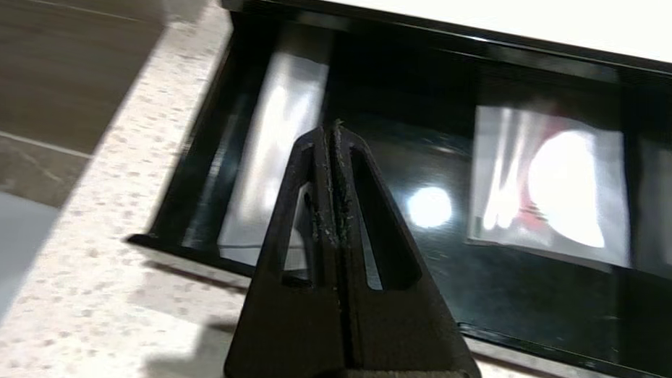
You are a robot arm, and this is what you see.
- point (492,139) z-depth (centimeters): 24
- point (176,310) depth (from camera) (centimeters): 21
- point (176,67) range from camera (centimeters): 27
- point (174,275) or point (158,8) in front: point (174,275)
